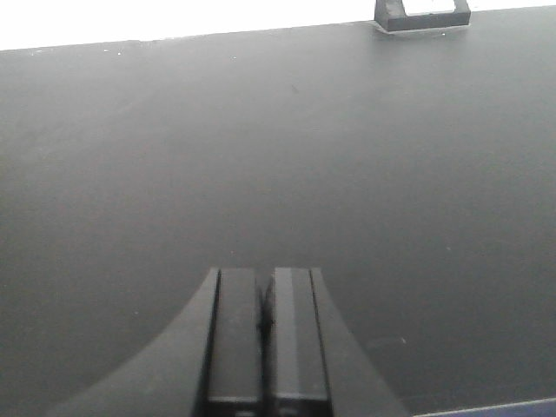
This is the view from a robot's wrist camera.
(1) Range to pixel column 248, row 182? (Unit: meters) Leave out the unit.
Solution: 0.404
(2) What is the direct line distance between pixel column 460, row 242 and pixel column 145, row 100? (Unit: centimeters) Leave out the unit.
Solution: 44.4
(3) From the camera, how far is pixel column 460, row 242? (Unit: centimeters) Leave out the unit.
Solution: 31.5
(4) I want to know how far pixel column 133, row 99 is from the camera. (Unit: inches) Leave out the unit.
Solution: 23.4
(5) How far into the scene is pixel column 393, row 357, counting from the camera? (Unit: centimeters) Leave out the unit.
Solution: 24.0
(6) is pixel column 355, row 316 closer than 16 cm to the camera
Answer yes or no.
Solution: no
